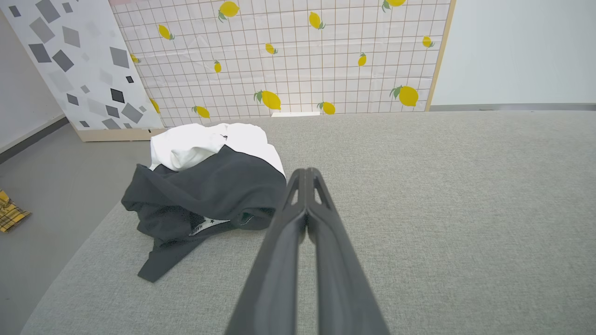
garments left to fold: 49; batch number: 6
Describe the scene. A dark gripper points out over a wide grey surface with a crumpled heap of dark and white fabric on its left side. Behind it stand a panel with yellow lemons on a white grid and another with grey squares. A bit of something yellow and dark shows at the left edge.
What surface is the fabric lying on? It is lying on a flat, light grey surface with a fine speckled texture.
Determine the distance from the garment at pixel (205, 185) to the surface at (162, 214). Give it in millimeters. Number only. 51
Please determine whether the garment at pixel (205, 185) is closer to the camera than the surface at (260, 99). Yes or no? yes
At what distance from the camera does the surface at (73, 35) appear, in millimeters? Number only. 871
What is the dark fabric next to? The dark fabric is next to the crumpled white fabric.
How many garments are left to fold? There are 49 garments left to fold.
